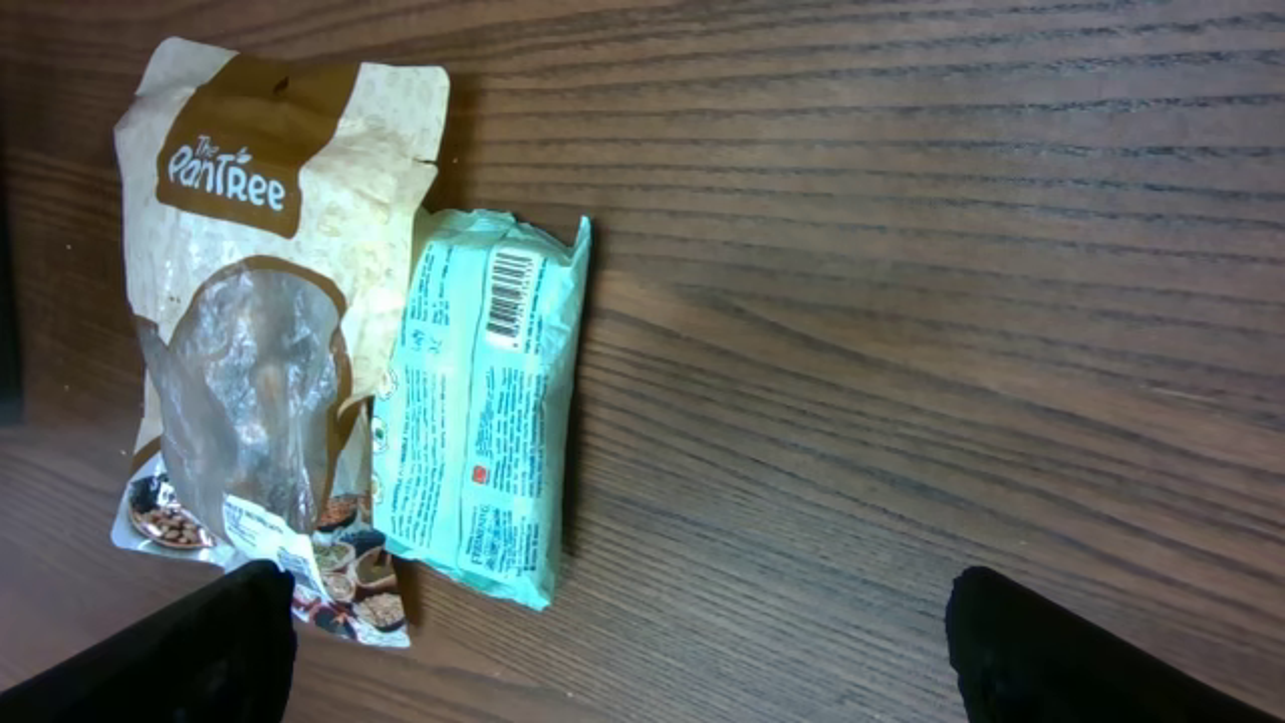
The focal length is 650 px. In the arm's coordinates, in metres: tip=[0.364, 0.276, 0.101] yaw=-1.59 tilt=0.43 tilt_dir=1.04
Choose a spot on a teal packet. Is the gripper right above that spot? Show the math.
Teal packet: at (474, 390)
Going straight down, the gripper lands at: (772, 405)
Offset right in the picture: about -0.088 m
Offset up in the picture: about 0.000 m
Picture right, in the arm's axes = (cos(yaw), sin(yaw)) = (cos(-1.59), sin(-1.59)) = (-0.019, -1.000)
Picture up, in the arm's axes = (-sin(yaw), cos(yaw)) = (1.000, -0.019)
Move = offset right * picture right + offset up * picture up = -0.088 * (-0.019, -1.000) + 0.000 * (1.000, -0.019) = (0.002, 0.088) m
Target = tip + move = (0.364, 0.276) + (0.002, 0.088) = (0.366, 0.364) m
Distance to move = sqrt(0.002^2 + 0.088^2) = 0.088 m
Lined up (within 0.02 m)? 0.088 >= 0.02, so no
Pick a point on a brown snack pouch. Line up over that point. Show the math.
Brown snack pouch: at (278, 153)
Going straight down, the gripper lands at: (772, 405)
Offset right in the picture: about -0.159 m
Offset up in the picture: about 0.073 m
Picture right, in the arm's axes = (cos(yaw), sin(yaw)) = (cos(-1.59), sin(-1.59)) = (-0.019, -1.000)
Picture up, in the arm's axes = (-sin(yaw), cos(yaw)) = (1.000, -0.019)
Move = offset right * picture right + offset up * picture up = -0.159 * (-0.019, -1.000) + 0.073 * (1.000, -0.019) = (0.076, 0.158) m
Target = tip + move = (0.364, 0.276) + (0.076, 0.158) = (0.440, 0.434) m
Distance to move = sqrt(0.076^2 + 0.158^2) = 0.175 m
Lined up to begin with (within 0.02 m)? 0.175 >= 0.02, so no
